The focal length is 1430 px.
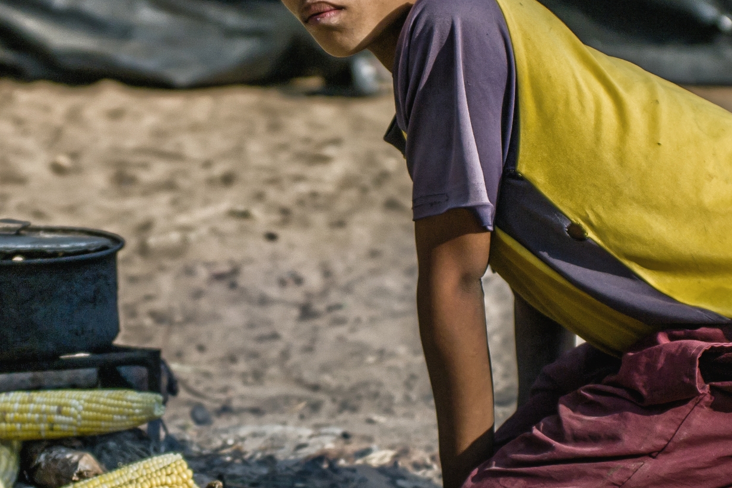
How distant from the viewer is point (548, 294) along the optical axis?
10.4 feet

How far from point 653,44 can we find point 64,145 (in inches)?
129

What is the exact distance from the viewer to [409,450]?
14.0ft

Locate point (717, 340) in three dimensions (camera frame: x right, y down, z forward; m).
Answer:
(0.74, 0.20, 3.09)

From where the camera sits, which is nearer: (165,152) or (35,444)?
(35,444)

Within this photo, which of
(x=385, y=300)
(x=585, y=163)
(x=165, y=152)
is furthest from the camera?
(x=165, y=152)

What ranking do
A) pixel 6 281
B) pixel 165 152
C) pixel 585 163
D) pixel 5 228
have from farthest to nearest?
1. pixel 165 152
2. pixel 5 228
3. pixel 6 281
4. pixel 585 163

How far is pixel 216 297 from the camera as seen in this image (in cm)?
540

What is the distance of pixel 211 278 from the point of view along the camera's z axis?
5.51 m

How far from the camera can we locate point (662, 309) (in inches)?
121

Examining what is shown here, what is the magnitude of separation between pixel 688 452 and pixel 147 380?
61.8 inches

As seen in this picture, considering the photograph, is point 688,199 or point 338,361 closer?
point 688,199

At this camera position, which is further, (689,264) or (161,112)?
(161,112)

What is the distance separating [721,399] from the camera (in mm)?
3095

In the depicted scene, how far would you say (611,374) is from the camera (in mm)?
3229

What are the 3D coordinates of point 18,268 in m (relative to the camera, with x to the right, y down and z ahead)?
(-0.88, 0.06, 3.58)

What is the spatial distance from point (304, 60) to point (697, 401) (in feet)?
16.8

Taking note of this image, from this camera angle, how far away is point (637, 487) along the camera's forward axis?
3.14 meters

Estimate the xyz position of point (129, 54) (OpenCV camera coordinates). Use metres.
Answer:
(-1.30, -1.04, 7.79)

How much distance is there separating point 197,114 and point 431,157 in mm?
4541

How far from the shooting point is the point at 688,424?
3089 mm

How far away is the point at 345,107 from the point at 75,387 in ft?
12.3

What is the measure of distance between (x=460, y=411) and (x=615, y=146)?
26.5 inches
